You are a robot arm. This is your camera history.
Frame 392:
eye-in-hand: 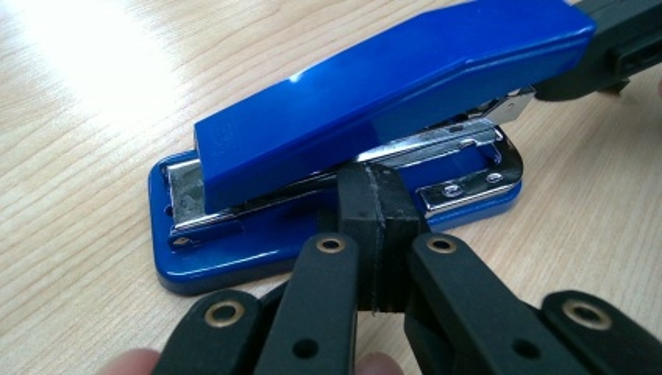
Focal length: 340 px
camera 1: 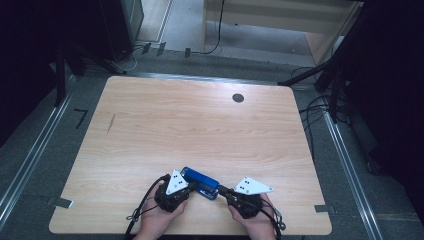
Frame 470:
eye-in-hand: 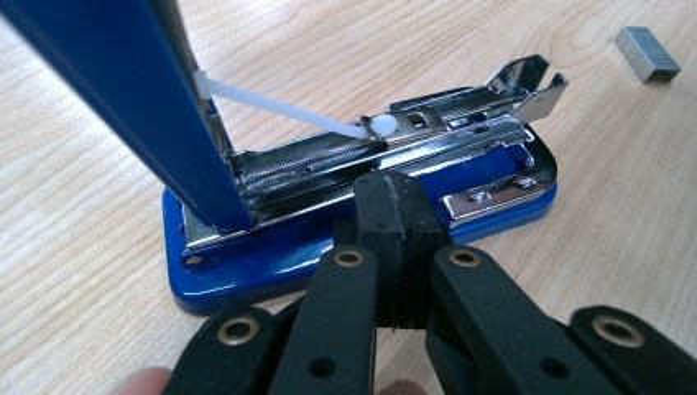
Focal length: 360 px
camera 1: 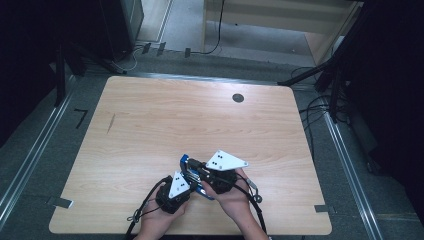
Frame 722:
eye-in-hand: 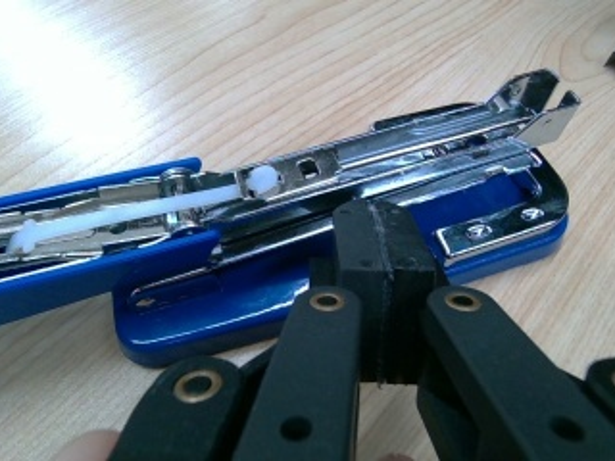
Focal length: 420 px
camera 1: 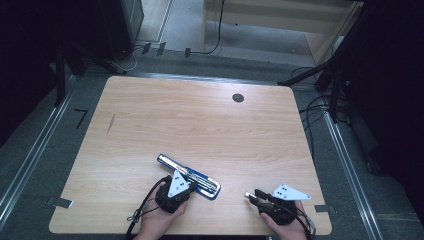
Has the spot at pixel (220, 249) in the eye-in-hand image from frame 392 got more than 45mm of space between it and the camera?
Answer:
yes
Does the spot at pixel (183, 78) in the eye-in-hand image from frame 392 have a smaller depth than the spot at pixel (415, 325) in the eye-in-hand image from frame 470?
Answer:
no
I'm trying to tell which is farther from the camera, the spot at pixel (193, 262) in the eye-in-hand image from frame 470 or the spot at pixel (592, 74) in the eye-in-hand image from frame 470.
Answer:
the spot at pixel (592, 74) in the eye-in-hand image from frame 470
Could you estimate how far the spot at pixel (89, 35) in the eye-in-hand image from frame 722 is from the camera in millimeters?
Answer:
roughly 193mm
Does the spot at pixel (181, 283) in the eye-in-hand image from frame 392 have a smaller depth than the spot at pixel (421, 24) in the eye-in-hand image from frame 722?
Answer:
yes
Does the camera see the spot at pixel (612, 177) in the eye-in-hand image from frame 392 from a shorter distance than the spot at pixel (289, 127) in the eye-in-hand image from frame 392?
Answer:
no
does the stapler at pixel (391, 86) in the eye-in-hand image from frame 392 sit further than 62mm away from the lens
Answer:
yes
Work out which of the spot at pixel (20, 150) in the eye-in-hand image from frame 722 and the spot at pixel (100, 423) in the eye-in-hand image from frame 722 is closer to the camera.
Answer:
the spot at pixel (100, 423) in the eye-in-hand image from frame 722
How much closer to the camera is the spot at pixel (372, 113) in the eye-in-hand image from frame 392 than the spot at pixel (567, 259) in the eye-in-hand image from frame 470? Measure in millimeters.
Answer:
34mm
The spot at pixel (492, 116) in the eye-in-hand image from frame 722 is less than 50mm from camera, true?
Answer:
no
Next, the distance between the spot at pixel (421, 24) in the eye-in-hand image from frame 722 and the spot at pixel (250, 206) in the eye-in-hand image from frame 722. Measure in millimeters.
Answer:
roughly 154mm
